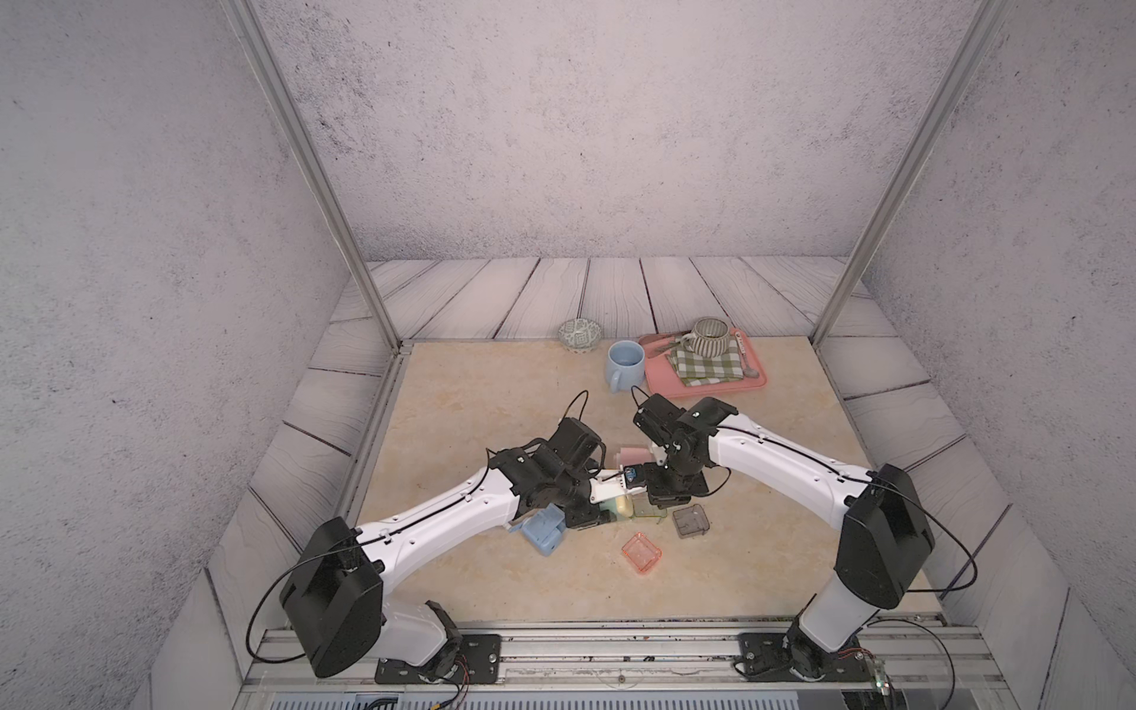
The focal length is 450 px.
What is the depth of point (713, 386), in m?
1.132
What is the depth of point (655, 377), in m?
1.145
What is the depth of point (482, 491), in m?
0.533
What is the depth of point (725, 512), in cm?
91.6
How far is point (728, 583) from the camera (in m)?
0.828
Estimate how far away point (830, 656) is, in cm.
62.4
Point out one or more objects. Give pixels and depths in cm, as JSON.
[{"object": "green checkered cloth", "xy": [692, 370], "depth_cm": 114.7}, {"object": "red transparent tray", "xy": [638, 549], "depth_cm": 87.0}, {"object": "metal spoon", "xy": [750, 374], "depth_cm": 114.4}]
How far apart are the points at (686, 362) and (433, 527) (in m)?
0.833
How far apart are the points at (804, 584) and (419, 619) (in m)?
0.672
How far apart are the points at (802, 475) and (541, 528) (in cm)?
50.2
